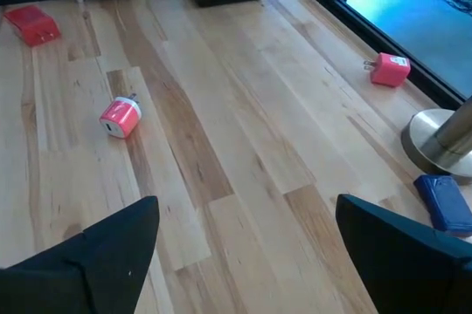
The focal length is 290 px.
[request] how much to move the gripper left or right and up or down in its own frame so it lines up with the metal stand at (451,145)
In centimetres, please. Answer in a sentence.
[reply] It's 23.3 cm right and 4.1 cm down.
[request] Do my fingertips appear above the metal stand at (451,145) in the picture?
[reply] No.
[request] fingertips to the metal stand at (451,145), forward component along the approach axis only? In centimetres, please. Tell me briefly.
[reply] Something like 19.7 cm.
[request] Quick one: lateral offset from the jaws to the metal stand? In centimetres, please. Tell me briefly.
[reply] Probably 23.3 cm right.
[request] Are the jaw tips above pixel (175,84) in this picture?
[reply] No.
